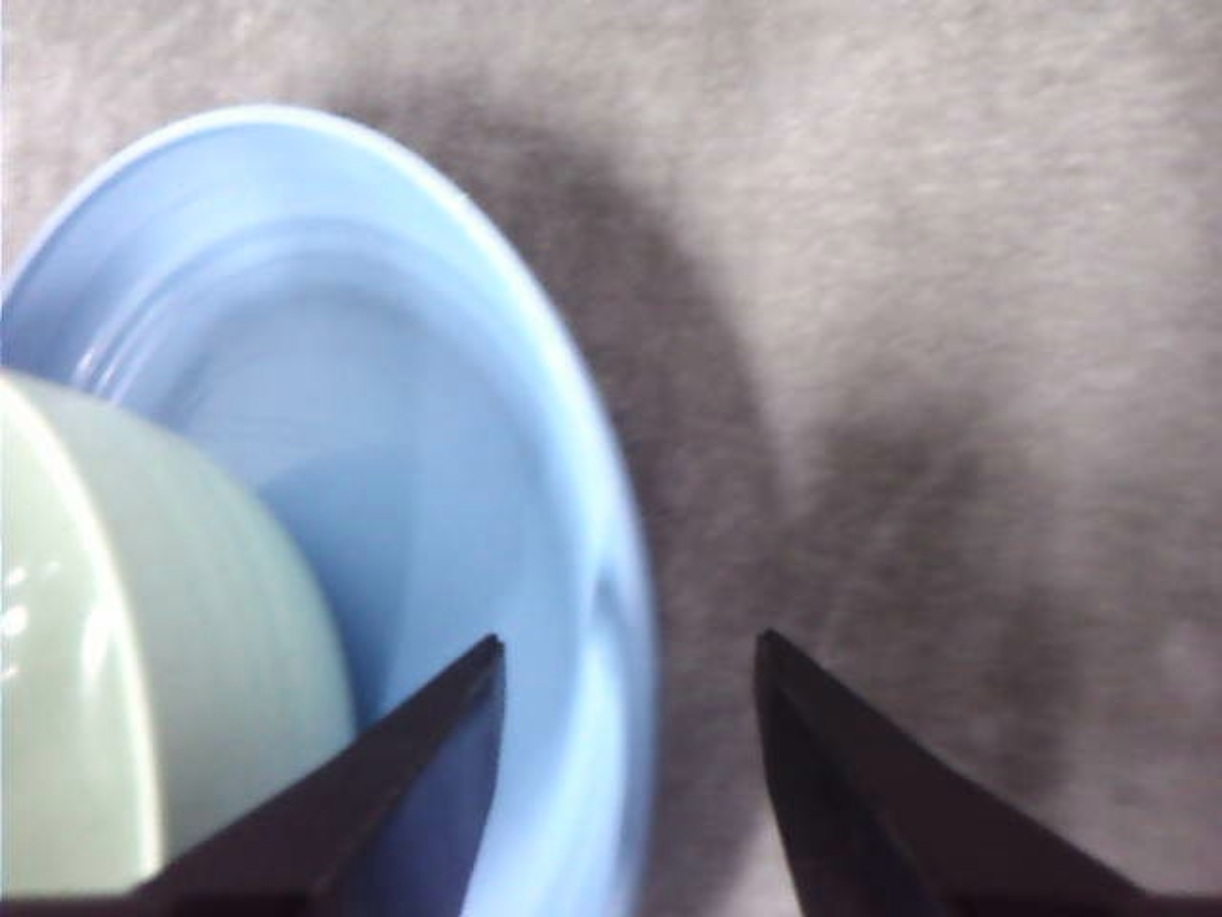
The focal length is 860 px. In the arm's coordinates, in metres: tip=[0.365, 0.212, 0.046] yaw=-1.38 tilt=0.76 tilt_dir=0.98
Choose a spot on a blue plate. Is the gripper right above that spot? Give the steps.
Blue plate: pixel (264, 281)
Where the gripper would land: (634, 662)
Gap right in the picture ≈ -0.094 m
Gap up in the picture ≈ 0.074 m
Picture right, in the arm's axes = (cos(yaw), sin(yaw)) = (cos(-1.38), sin(-1.38)) = (0.190, -0.982)
Picture up, in the arm's axes = (-sin(yaw), cos(yaw)) = (0.982, 0.190)
Move = gap right × picture right + gap up × picture up = -0.094 × (0.190, -0.982) + 0.074 × (0.982, 0.190) = (0.055, 0.106) m
New position = tip + move = (0.365, 0.212) + (0.055, 0.106) = (0.420, 0.318) m
Length of the move = √(0.055² + 0.106²) = 0.119 m
Lined up (within 0.02 m)? 0.119 ≥ 0.02, so no
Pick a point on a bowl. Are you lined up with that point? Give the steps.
Bowl: pixel (176, 682)
Where the gripper would land: (634, 662)
Gap right in the picture ≈ -0.036 m
Gap up in the picture ≈ 0.000 m
Picture right, in the arm's axes = (cos(yaw), sin(yaw)) = (cos(-1.38), sin(-1.38)) = (0.190, -0.982)
Picture up, in the arm's axes = (-sin(yaw), cos(yaw)) = (0.982, 0.190)
Move = gap right × picture right + gap up × picture up = -0.036 × (0.190, -0.982) + 0.000 × (0.982, 0.190) = (-0.007, 0.035) m
New position = tip + move = (0.365, 0.212) + (-0.007, 0.035) = (0.358, 0.247) m
Length of the move = √((-0.007)² + 0.035²) = 0.036 m
Lined up (within 0.02 m)? 0.036 ≥ 0.02, so no
